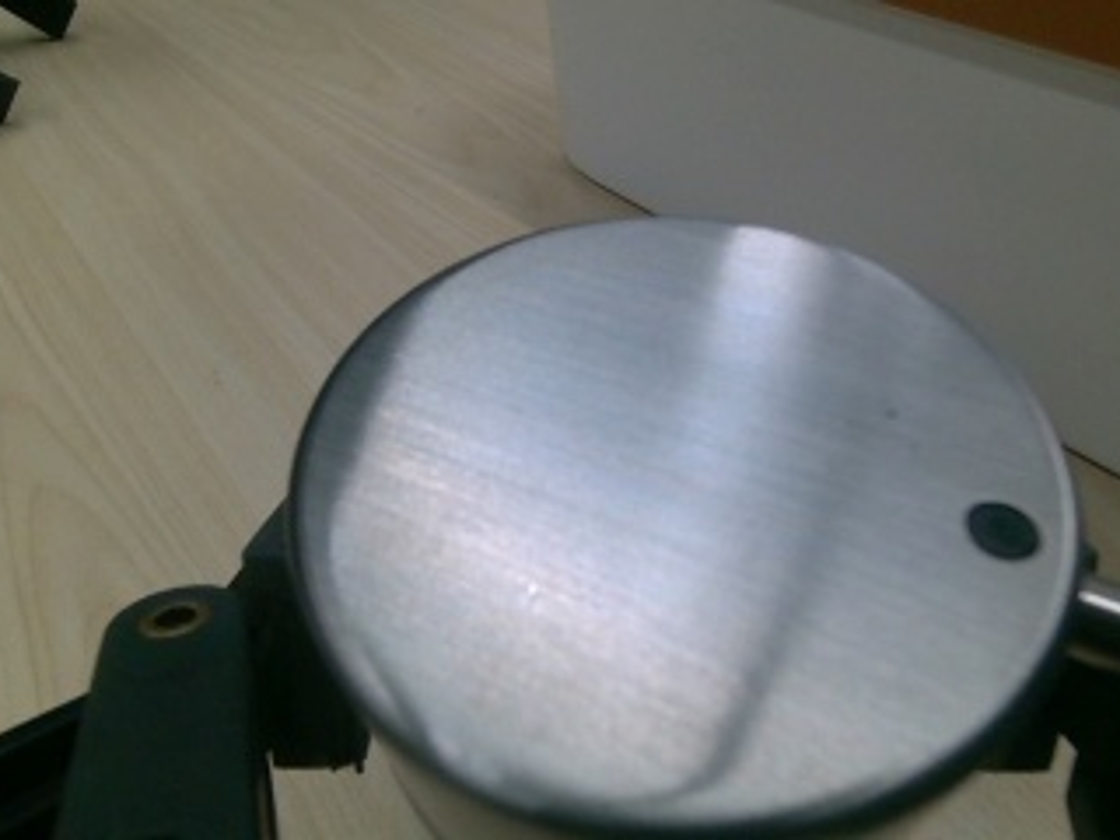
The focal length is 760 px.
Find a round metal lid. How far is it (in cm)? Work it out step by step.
Position in the image: (684, 523)
Edges: (296, 537), (1076, 514)
Span in pixels = sqrt((1076 - 296)**2 + (537 - 514)**2) = 780 px
True span ~ 7.0 cm
Distance = focal length * true span / span in pixels = 760 * 7.0 / 780 = 6.8 cm
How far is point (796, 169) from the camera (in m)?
0.196
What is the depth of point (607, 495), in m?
0.069
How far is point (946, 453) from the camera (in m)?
0.072
